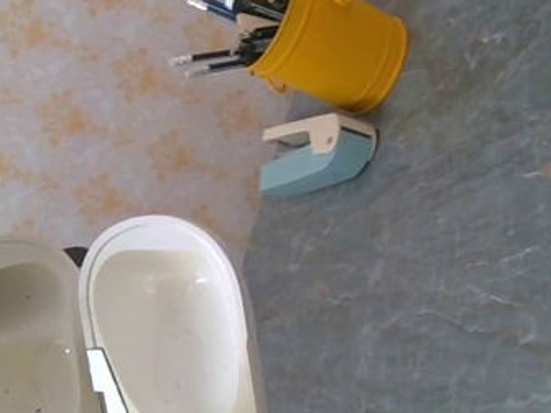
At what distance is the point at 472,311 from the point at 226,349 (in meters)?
0.346

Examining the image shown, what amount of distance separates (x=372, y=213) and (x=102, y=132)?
1.104ft

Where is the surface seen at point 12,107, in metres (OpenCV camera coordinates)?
(-0.271, -0.101, 0.671)

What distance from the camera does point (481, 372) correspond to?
1.260 feet

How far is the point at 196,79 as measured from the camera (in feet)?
2.484

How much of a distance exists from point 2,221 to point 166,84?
0.767 feet

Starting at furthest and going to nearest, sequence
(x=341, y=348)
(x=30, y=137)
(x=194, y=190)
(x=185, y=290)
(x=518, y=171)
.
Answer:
1. (x=194, y=190)
2. (x=30, y=137)
3. (x=341, y=348)
4. (x=518, y=171)
5. (x=185, y=290)

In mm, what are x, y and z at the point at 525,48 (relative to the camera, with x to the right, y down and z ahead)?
(166, -104, 436)

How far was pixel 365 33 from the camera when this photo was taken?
0.539m

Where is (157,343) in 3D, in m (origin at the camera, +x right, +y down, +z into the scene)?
(-0.018, 0.021, 0.095)

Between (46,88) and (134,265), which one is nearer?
(134,265)

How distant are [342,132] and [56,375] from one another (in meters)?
0.444

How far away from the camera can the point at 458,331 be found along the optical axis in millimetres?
411

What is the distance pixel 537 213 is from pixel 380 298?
144 mm

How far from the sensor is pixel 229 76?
774mm

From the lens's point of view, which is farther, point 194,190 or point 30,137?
point 194,190

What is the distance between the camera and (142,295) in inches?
3.77

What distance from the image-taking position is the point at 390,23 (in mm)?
557

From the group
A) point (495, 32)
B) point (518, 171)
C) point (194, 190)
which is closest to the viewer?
point (518, 171)

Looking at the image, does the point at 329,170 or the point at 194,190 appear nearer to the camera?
the point at 329,170

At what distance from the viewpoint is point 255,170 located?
31.49 inches

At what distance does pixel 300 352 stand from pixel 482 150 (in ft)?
0.782

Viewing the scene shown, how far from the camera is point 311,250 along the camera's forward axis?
1.955 ft
